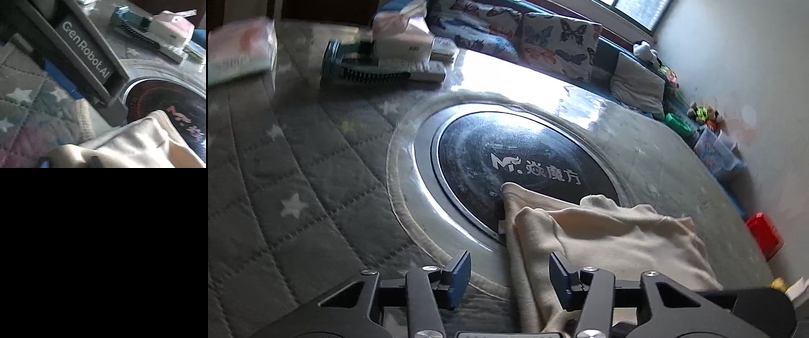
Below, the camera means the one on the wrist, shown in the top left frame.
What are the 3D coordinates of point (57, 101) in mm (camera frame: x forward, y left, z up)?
(237, 47, -18)

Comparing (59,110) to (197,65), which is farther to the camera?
(197,65)

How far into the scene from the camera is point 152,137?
0.222 meters

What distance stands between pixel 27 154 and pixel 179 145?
15.3 cm

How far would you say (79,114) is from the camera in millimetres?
234

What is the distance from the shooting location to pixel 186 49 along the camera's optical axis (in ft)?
1.732

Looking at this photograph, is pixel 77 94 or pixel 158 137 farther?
pixel 158 137

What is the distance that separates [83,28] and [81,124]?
5.59 inches

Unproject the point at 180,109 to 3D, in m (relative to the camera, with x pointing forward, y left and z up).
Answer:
(0.327, -0.115, -0.035)

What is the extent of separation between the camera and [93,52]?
10.7cm

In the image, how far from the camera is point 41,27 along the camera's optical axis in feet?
0.280

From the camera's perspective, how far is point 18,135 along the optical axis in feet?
0.607

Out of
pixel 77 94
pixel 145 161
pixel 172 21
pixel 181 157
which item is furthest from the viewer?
pixel 172 21

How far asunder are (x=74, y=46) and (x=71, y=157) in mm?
78

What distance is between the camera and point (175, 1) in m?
2.307

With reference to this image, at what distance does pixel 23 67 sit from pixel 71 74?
171 millimetres

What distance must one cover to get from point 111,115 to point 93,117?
0.254 ft

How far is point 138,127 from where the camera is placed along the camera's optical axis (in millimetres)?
224

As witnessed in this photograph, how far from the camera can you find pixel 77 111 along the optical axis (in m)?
0.236

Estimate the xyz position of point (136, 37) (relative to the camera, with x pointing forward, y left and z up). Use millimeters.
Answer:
(456, -69, 93)

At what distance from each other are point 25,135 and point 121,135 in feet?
0.287

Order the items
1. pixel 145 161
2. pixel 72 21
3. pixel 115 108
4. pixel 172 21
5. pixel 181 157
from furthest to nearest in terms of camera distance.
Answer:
1. pixel 172 21
2. pixel 181 157
3. pixel 145 161
4. pixel 115 108
5. pixel 72 21

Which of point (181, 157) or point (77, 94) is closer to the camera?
point (77, 94)
